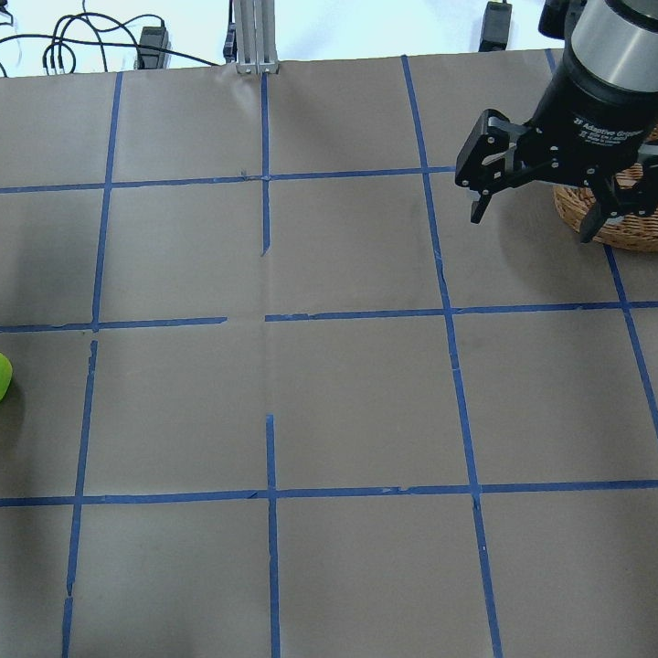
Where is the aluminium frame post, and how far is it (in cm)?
(255, 20), 97.1 cm
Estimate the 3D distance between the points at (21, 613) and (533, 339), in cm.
72.6
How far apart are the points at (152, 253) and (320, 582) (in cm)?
50.5
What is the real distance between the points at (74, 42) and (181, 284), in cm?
62.1
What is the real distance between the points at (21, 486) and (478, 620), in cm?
56.7
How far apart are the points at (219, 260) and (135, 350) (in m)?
0.18
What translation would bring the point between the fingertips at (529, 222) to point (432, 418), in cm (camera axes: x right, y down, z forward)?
-1.1, 20.6, 26.2
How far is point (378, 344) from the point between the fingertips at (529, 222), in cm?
33.7
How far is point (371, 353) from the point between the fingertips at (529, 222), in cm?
33.8
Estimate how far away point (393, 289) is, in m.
0.90
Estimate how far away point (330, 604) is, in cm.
72.4
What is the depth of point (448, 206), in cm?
94.0
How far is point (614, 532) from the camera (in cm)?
74.7
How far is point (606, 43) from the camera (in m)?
0.37
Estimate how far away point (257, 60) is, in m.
1.04
